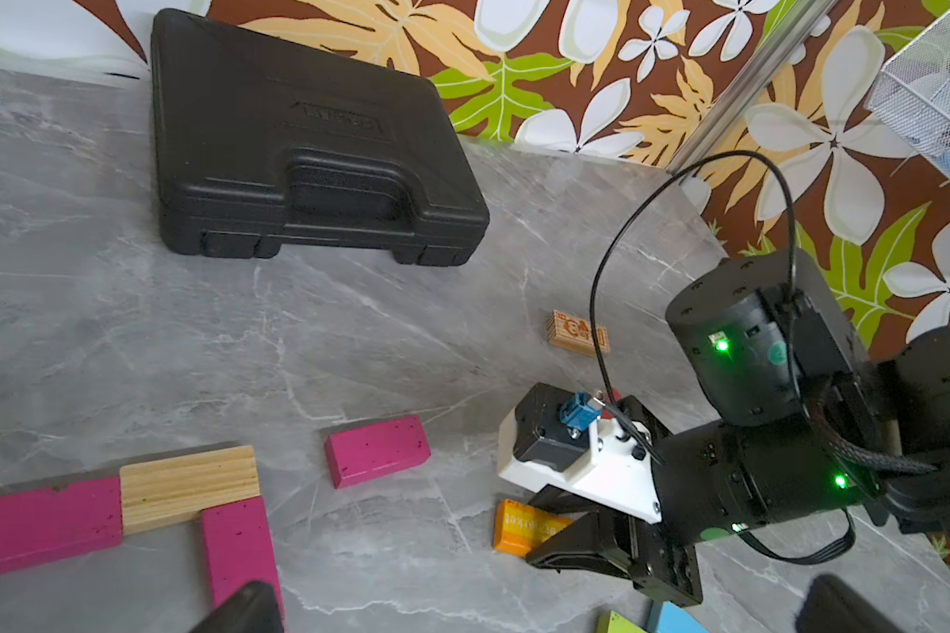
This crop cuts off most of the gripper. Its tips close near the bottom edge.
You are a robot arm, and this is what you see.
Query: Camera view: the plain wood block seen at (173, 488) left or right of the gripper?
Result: left
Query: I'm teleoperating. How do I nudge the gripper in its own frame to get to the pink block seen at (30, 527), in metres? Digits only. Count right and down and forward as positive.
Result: [-0.223, 0.098, 0.106]
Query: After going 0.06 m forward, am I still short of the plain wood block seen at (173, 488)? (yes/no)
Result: yes
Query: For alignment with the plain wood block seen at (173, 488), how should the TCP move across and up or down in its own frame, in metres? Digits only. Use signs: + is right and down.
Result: [-0.184, 0.110]
